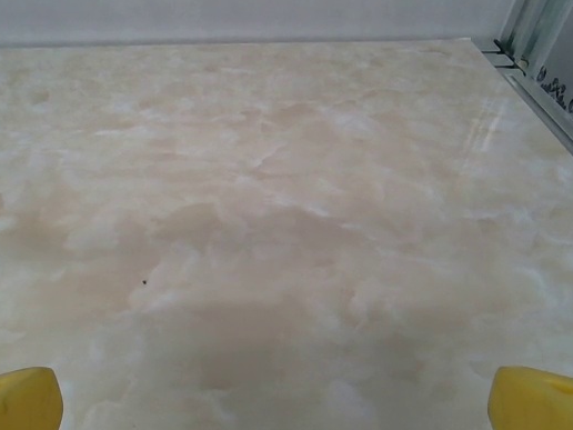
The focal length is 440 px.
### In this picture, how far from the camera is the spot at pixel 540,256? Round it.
I'd estimate 24 cm.

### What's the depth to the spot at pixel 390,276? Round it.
It's roughly 22 cm from the lens.

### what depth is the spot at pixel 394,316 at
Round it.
21 cm, roughly.

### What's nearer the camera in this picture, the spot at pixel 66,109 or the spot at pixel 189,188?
It looks like the spot at pixel 189,188 is nearer.

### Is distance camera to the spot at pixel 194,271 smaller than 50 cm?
yes

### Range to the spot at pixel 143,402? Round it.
17 cm, roughly.

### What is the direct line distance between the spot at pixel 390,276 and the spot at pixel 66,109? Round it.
About 26 cm apart.

